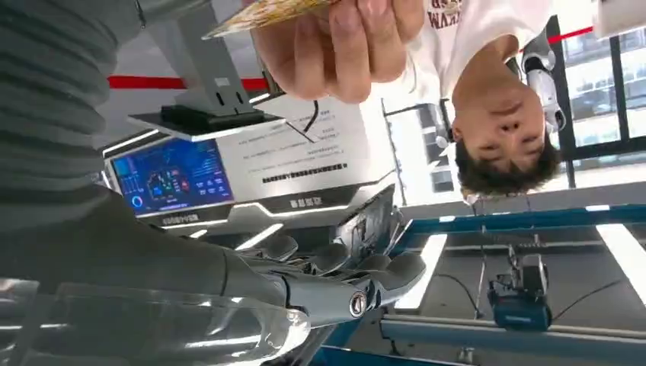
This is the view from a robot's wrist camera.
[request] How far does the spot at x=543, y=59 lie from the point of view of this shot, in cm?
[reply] 139.8 centimetres
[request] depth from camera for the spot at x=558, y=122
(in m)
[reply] 1.496 metres
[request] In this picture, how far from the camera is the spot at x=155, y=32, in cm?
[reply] 114.2 centimetres
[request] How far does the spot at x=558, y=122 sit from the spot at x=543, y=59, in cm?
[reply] 30.1 centimetres
